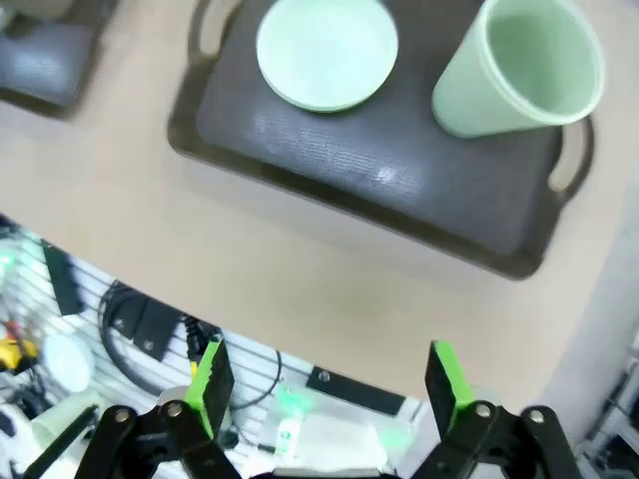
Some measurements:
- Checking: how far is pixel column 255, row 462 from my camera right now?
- 0.565 m
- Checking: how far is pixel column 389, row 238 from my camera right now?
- 0.344 m
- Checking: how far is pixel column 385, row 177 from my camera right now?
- 0.331 m
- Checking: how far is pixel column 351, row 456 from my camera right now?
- 0.438 m
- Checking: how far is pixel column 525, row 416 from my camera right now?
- 0.086 m
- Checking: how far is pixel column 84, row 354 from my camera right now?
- 0.522 m
